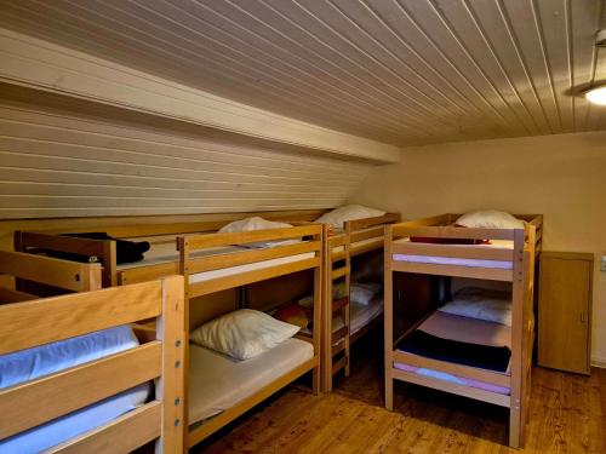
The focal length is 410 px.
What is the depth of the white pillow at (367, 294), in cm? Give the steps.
Opposite edges: (350, 290), (381, 290)
Real span ≈ 28.0 cm
Span in the image = 381 - 350 = 31 px
Depth = focal length × real span / span in the image = 410 × 28.0 / 31 = 370.3 cm
